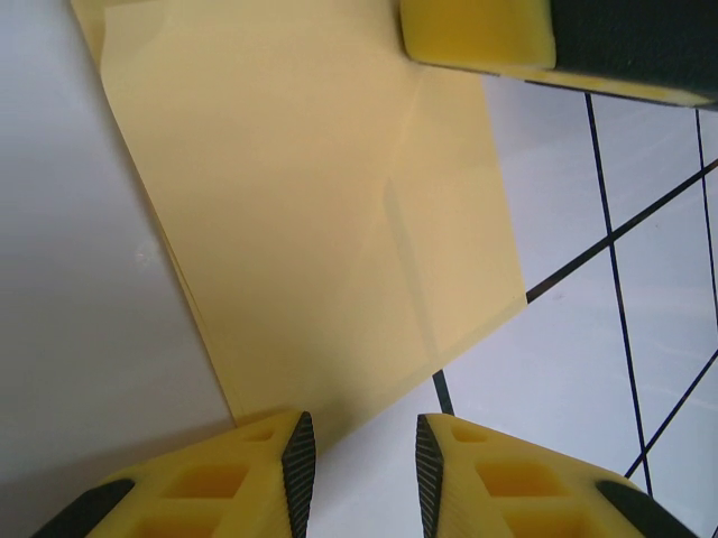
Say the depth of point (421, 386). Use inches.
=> 4.5 inches
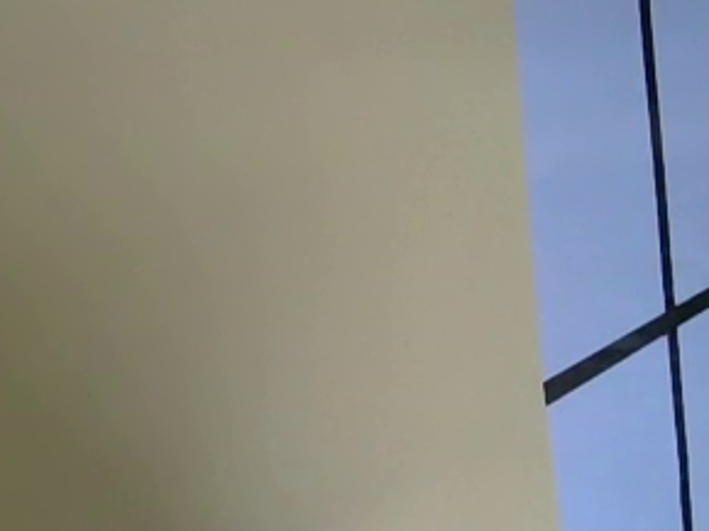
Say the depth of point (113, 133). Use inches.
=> 3.8 inches
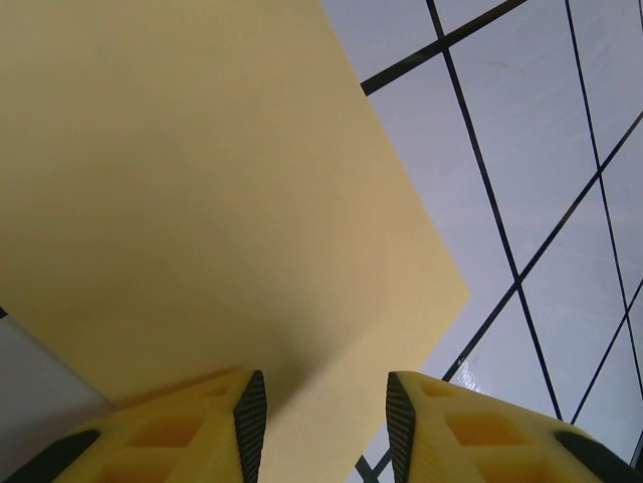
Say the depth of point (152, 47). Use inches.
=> 3.1 inches
